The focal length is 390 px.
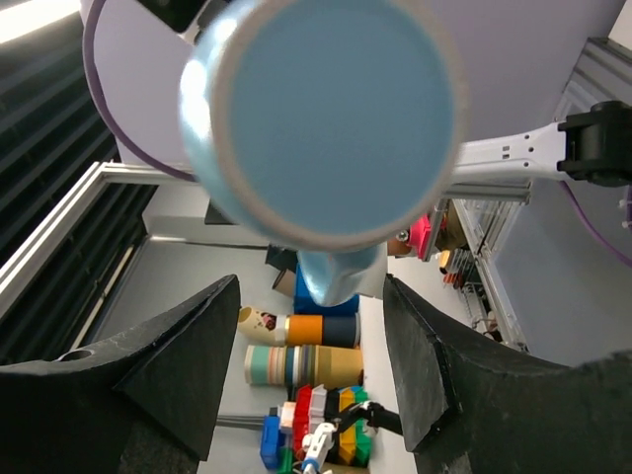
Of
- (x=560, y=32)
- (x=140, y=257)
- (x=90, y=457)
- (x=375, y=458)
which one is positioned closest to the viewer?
(x=90, y=457)

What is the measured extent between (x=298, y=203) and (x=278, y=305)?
308.0 centimetres

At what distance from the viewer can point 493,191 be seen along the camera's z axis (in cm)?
82.1

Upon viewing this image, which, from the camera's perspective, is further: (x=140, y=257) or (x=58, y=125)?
(x=140, y=257)

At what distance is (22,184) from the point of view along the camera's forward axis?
2258mm

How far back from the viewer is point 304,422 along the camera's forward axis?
2.20 metres

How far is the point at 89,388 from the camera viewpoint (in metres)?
0.06

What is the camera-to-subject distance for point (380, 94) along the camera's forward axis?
0.09 m

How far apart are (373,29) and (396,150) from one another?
0.03 meters

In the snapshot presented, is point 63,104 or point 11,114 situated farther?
point 63,104

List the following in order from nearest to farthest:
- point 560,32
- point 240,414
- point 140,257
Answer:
point 560,32
point 240,414
point 140,257

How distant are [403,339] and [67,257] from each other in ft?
10.44

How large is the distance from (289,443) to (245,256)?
165.1cm

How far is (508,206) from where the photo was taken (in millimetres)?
915

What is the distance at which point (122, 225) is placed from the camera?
336.7 centimetres

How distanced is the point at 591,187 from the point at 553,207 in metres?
0.11

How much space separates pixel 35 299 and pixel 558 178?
2.96 m

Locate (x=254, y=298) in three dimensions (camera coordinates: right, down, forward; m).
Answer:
(-0.565, 0.515, 3.146)

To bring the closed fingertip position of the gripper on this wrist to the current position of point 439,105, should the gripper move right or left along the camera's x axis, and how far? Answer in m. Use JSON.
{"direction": "right", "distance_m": 0.034}

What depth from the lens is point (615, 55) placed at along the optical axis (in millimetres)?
586

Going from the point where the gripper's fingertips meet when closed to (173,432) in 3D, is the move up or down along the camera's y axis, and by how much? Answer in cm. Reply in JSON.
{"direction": "down", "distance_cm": 2.5}

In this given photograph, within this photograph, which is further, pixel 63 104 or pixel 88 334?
pixel 88 334

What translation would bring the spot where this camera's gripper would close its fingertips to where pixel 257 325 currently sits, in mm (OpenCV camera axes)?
(-478, 635, 2659)

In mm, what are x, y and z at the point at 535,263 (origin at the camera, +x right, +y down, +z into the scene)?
(430, 57, 782)

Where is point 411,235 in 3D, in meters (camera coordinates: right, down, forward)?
(0.379, 0.002, 1.684)

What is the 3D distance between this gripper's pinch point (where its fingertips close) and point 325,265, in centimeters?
2.4

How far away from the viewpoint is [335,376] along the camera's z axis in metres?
2.53
